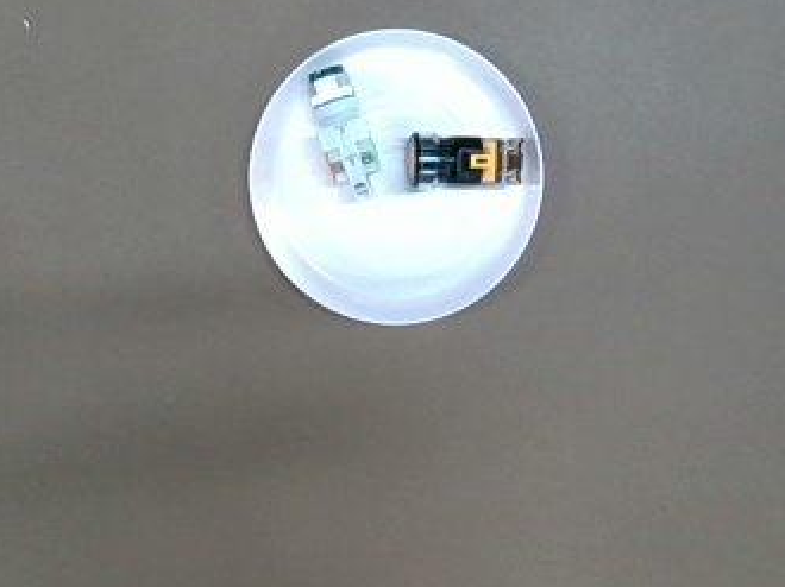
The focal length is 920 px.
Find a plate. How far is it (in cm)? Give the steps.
Position in the image: (405, 255)
Opposite edges: (397, 29), (397, 324)
Span in the image = 324 − 29 = 295 px
True span ≈ 18.5 cm
Distance = focal length × true span / span in the image = 920 × 18.5 / 295 = 57.7 cm
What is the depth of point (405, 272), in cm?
60.1
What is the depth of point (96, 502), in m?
0.631
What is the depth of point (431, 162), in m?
0.554
